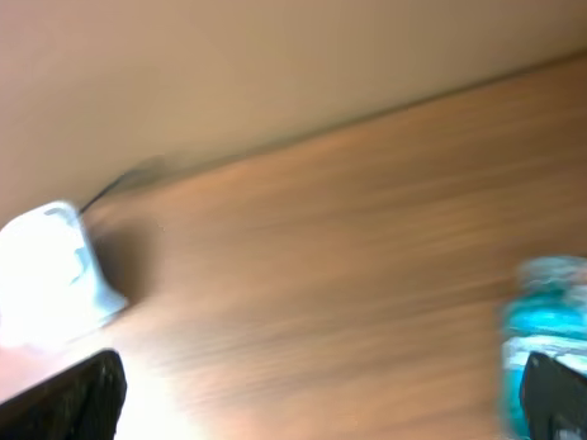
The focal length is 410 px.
- the surface at (519,141) observed depth: 462 mm
- the surface at (544,424) or the surface at (465,325) in front: the surface at (544,424)
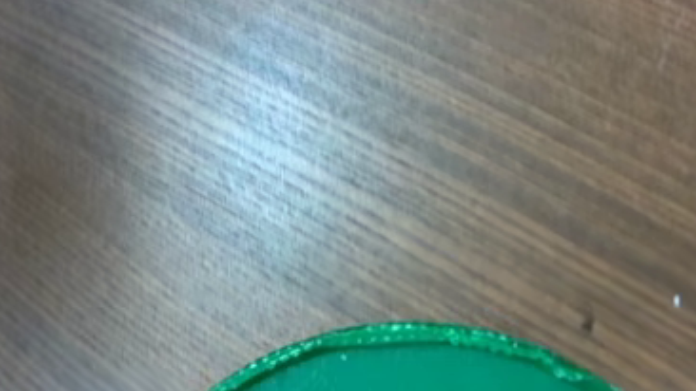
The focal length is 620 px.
- the surface at (130,361) observed depth: 160 mm
- the surface at (367,67) or the surface at (676,333) in front: the surface at (676,333)
